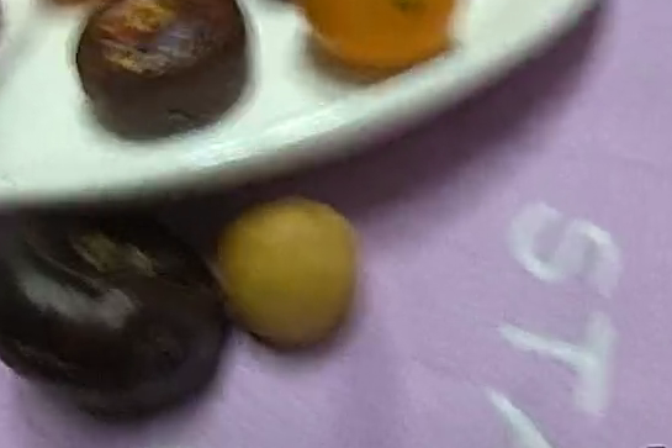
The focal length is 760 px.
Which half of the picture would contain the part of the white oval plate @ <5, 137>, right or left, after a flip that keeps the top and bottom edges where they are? right
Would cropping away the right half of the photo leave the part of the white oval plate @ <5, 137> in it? yes
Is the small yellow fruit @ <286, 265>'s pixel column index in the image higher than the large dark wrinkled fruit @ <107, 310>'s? yes
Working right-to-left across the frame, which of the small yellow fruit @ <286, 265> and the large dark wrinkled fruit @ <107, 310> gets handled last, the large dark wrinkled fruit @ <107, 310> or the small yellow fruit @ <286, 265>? the large dark wrinkled fruit
